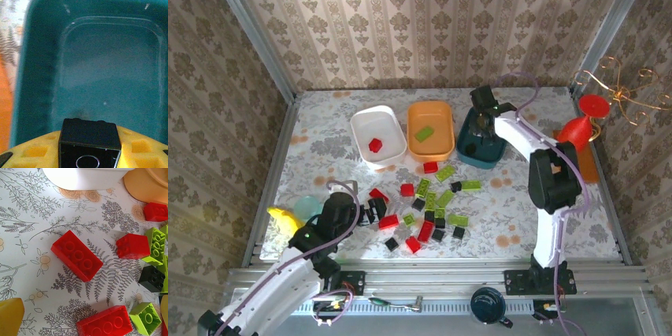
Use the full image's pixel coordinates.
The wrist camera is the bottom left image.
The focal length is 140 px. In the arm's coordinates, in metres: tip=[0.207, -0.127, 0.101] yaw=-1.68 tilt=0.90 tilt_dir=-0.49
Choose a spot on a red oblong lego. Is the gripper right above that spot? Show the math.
Red oblong lego: at (104, 323)
Going straight down, the gripper lands at: (61, 304)
Error right in the image ≈ 0.049 m
Error up in the image ≈ -0.022 m
Image right, in the arm's axes = (cos(yaw), sin(yaw)) = (cos(-1.68), sin(-1.68)) = (-0.109, -0.994)
Image up, in the arm's axes = (-sin(yaw), cos(yaw)) = (0.994, -0.109)
Move = error right × image right + error up × image up = 0.049 × (-0.109, -0.994) + (-0.022) × (0.994, -0.109) = (-0.027, -0.046) m
New position = tip + move = (0.207, -0.127) + (-0.027, -0.046) = (0.180, -0.173) m
Distance to move = √((-0.027)² + (-0.046)²) = 0.053 m
Lined up (within 0.02 m)? 0.053 ≥ 0.02, so no
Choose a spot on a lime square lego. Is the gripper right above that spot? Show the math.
Lime square lego: at (145, 318)
Going straight down, the gripper lands at: (61, 304)
Error right in the image ≈ 0.112 m
Error up in the image ≈ -0.019 m
Image right, in the arm's axes = (cos(yaw), sin(yaw)) = (cos(-1.68), sin(-1.68)) = (-0.109, -0.994)
Image up, in the arm's axes = (-sin(yaw), cos(yaw)) = (0.994, -0.109)
Move = error right × image right + error up × image up = 0.112 × (-0.109, -0.994) + (-0.019) × (0.994, -0.109) = (-0.031, -0.109) m
New position = tip + move = (0.207, -0.127) + (-0.031, -0.109) = (0.176, -0.236) m
Distance to move = √((-0.031)² + (-0.109)²) = 0.113 m
Lined up (within 0.02 m)? 0.113 ≥ 0.02, so no
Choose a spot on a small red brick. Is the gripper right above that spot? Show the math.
Small red brick: at (156, 211)
Going straight down, the gripper lands at: (61, 304)
Error right in the image ≈ 0.172 m
Error up in the image ≈ 0.170 m
Image right, in the arm's axes = (cos(yaw), sin(yaw)) = (cos(-1.68), sin(-1.68)) = (-0.109, -0.994)
Image up, in the arm's axes = (-sin(yaw), cos(yaw)) = (0.994, -0.109)
Move = error right × image right + error up × image up = 0.172 × (-0.109, -0.994) + 0.170 × (0.994, -0.109) = (0.150, -0.189) m
New position = tip + move = (0.207, -0.127) + (0.150, -0.189) = (0.357, -0.316) m
Distance to move = √(0.150² + (-0.189)²) = 0.241 m
Lined up (within 0.02 m)? 0.241 ≥ 0.02, so no
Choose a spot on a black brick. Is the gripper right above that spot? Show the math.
Black brick: at (151, 278)
Going straight down, the gripper lands at: (61, 304)
Error right in the image ≈ 0.132 m
Error up in the image ≈ 0.037 m
Image right, in the arm's axes = (cos(yaw), sin(yaw)) = (cos(-1.68), sin(-1.68)) = (-0.109, -0.994)
Image up, in the arm's axes = (-sin(yaw), cos(yaw)) = (0.994, -0.109)
Move = error right × image right + error up × image up = 0.132 × (-0.109, -0.994) + 0.037 × (0.994, -0.109) = (0.022, -0.135) m
New position = tip + move = (0.207, -0.127) + (0.022, -0.135) = (0.229, -0.262) m
Distance to move = √(0.022² + (-0.135)²) = 0.137 m
Lined up (within 0.02 m)? 0.137 ≥ 0.02, so no
